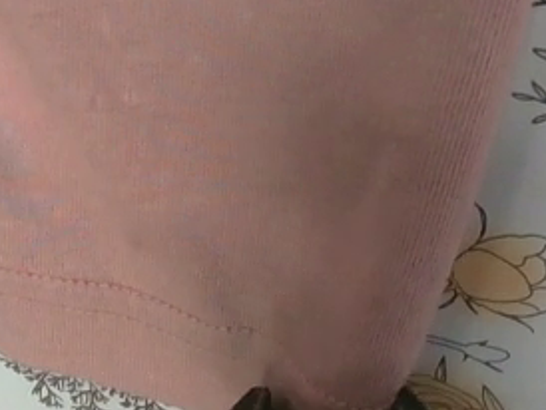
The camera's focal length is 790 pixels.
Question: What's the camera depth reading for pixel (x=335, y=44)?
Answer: 114 mm

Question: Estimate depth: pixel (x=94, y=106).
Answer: 136 mm

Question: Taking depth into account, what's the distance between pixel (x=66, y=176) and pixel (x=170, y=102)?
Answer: 27 mm

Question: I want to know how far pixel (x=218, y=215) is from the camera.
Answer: 138 mm

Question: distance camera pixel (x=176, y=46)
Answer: 125 mm

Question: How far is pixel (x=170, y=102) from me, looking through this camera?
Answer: 130 mm

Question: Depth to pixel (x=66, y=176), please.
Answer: 145 mm

